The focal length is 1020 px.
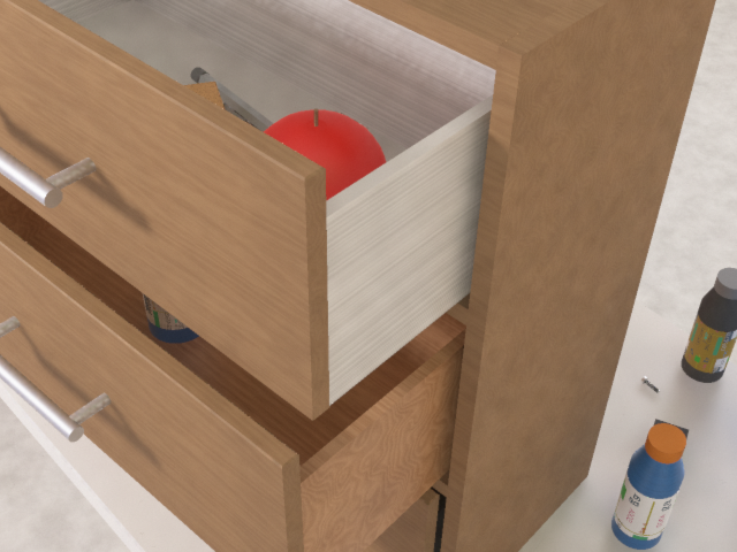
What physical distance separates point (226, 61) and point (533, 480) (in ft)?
1.301

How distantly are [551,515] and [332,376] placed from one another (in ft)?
1.461

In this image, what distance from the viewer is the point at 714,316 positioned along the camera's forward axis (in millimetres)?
945

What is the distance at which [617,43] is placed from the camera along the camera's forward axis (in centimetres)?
52.1

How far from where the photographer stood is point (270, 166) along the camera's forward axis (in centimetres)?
42.0

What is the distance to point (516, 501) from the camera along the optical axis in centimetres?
78.3

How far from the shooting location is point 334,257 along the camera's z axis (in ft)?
1.496

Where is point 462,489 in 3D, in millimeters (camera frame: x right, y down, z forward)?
(63, 142, 676)

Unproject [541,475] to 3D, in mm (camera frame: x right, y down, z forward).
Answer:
(137, 158, 801)

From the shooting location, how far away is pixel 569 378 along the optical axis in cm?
73.4

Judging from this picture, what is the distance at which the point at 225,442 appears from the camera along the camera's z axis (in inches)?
21.42

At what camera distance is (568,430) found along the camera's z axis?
0.797 m

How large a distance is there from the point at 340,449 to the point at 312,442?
15.8 centimetres

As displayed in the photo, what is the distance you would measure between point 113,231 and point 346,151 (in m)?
0.135

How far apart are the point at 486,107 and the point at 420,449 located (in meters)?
0.240

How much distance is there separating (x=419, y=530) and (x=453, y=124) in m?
0.345

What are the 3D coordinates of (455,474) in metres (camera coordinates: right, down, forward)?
(0.058, 0.132, 0.672)

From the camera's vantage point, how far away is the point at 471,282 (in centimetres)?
55.8
